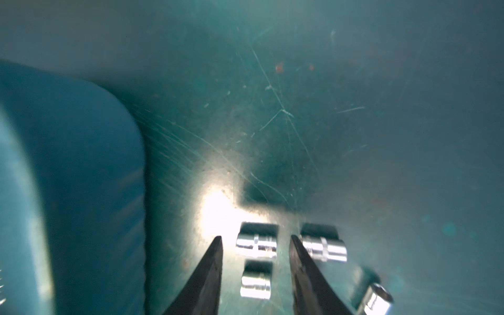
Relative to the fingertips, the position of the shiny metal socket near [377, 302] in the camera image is lower.
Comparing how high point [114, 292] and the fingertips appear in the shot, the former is lower.
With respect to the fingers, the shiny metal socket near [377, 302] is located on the right.
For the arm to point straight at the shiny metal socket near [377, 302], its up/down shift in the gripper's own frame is 0.039m down.
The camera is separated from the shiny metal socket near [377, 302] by 0.110m.
